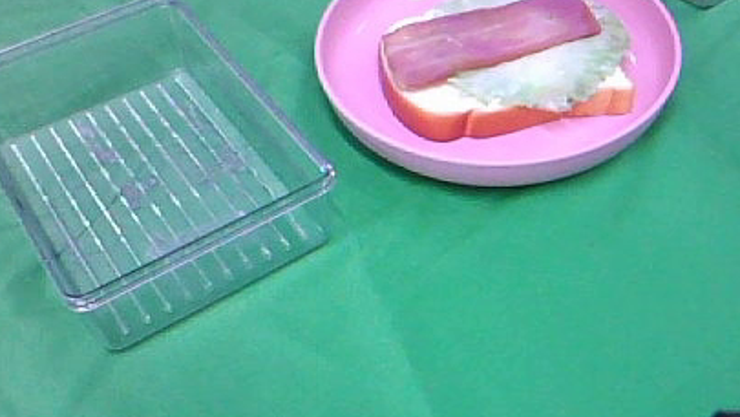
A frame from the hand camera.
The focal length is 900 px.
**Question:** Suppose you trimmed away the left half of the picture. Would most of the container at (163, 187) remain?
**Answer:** No

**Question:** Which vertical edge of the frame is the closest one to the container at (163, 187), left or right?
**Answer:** Left

